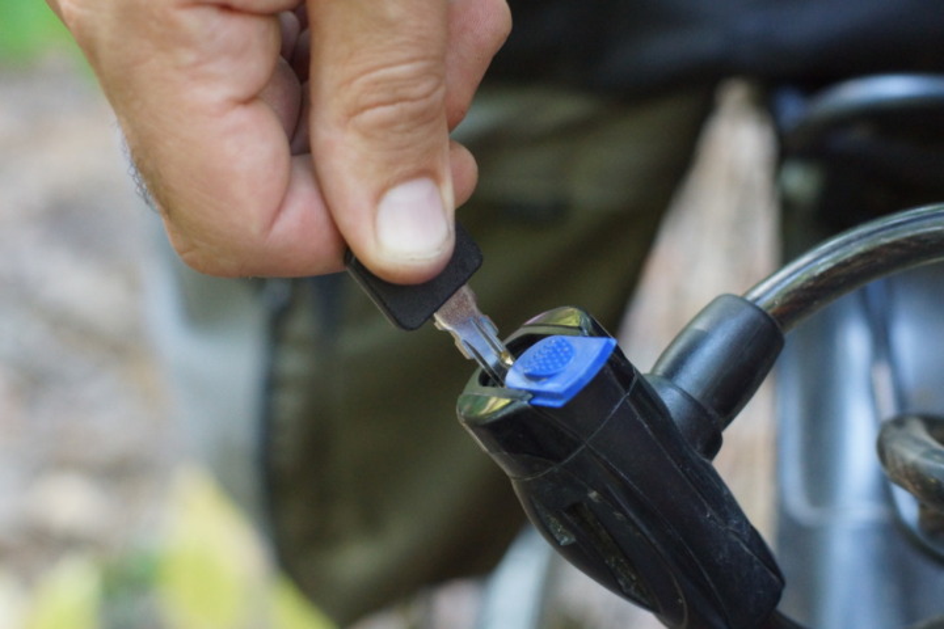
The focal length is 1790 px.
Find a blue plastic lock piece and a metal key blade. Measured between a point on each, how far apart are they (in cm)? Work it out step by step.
Blue plastic lock piece: at (559, 367), depth ~ 28.6 cm
Metal key blade: at (473, 333), depth ~ 31.0 cm
Offset in the image plane ~ 1.5 cm
Depth offset = 31.0 - 28.6 = 2.4 cm
Straight-line distance = sqrt(offset in the image plane**2 + depth offset**2) = sqrt(1.5**2 + 2.4**2) = 2.8 cm
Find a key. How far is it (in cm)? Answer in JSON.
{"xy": [442, 305], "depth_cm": 31.5}
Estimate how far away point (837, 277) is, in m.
0.309
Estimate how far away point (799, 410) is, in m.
0.411
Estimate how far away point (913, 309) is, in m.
0.409
